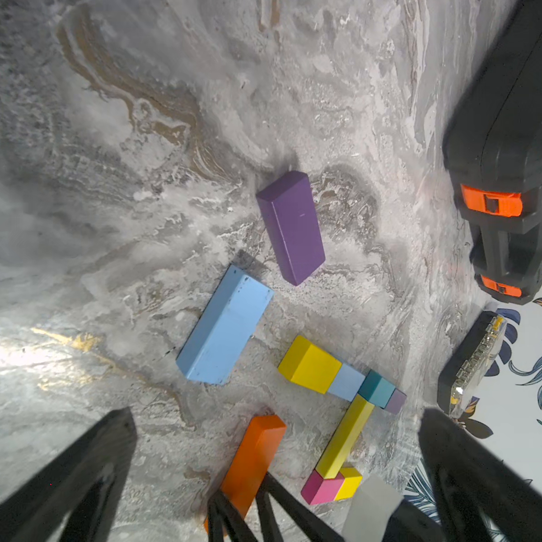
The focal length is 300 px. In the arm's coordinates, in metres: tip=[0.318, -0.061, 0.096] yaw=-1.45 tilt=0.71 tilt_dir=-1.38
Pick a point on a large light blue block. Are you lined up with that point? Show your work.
Large light blue block: pixel (225, 328)
Spot straight below the gripper: (167, 306)
Offset right in the picture ≈ 0.024 m
Offset up in the picture ≈ -0.016 m
Picture right, in the arm's axes = (cos(yaw), sin(yaw)) = (cos(-1.45), sin(-1.45)) = (0.121, -0.993)
Picture up, in the arm's axes = (-sin(yaw), cos(yaw)) = (0.993, 0.121)
Move = offset right × picture right + offset up × picture up = 0.024 × (0.121, -0.993) + (-0.016) × (0.993, 0.121) = (-0.013, -0.026) m
New position = tip + move = (0.318, -0.061) + (-0.013, -0.026) = (0.305, -0.087) m
Length of the move = √((-0.013)² + (-0.026)²) = 0.029 m
Lined up (within 0.02 m)? 0.029 ≥ 0.02, so no
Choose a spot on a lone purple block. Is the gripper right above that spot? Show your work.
Lone purple block: pixel (293, 224)
Spot straight below the gripper: (167, 306)
Offset right in the picture ≈ 0.071 m
Offset up in the picture ≈ 0.030 m
Picture right, in the arm's axes = (cos(yaw), sin(yaw)) = (cos(-1.45), sin(-1.45)) = (0.121, -0.993)
Picture up, in the arm's axes = (-sin(yaw), cos(yaw)) = (0.993, 0.121)
Move = offset right × picture right + offset up × picture up = 0.071 × (0.121, -0.993) + 0.030 × (0.993, 0.121) = (0.038, -0.067) m
New position = tip + move = (0.318, -0.061) + (0.038, -0.067) = (0.356, -0.128) m
Length of the move = √(0.038² + (-0.067)²) = 0.077 m
Lined up (within 0.02 m)? 0.077 ≥ 0.02, so no
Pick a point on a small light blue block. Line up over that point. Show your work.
Small light blue block: pixel (345, 382)
Spot straight below the gripper: (167, 306)
Offset right in the picture ≈ 0.142 m
Offset up in the picture ≈ -0.130 m
Picture right, in the arm's axes = (cos(yaw), sin(yaw)) = (cos(-1.45), sin(-1.45)) = (0.121, -0.993)
Picture up, in the arm's axes = (-sin(yaw), cos(yaw)) = (0.993, 0.121)
Move = offset right × picture right + offset up × picture up = 0.142 × (0.121, -0.993) + (-0.130) × (0.993, 0.121) = (-0.112, -0.157) m
New position = tip + move = (0.318, -0.061) + (-0.112, -0.157) = (0.206, -0.218) m
Length of the move = √((-0.112)² + (-0.157)²) = 0.193 m
Lined up to begin with (within 0.02 m)? 0.193 ≥ 0.02, so no
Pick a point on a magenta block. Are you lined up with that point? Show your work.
Magenta block: pixel (318, 488)
Spot straight below the gripper: (167, 306)
Offset right in the picture ≈ 0.119 m
Offset up in the picture ≈ -0.258 m
Picture right, in the arm's axes = (cos(yaw), sin(yaw)) = (cos(-1.45), sin(-1.45)) = (0.121, -0.993)
Picture up, in the arm's axes = (-sin(yaw), cos(yaw)) = (0.993, 0.121)
Move = offset right × picture right + offset up × picture up = 0.119 × (0.121, -0.993) + (-0.258) × (0.993, 0.121) = (-0.242, -0.149) m
New position = tip + move = (0.318, -0.061) + (-0.242, -0.149) = (0.076, -0.210) m
Length of the move = √((-0.242)² + (-0.149)²) = 0.284 m
Lined up (within 0.02 m)? 0.284 ≥ 0.02, so no
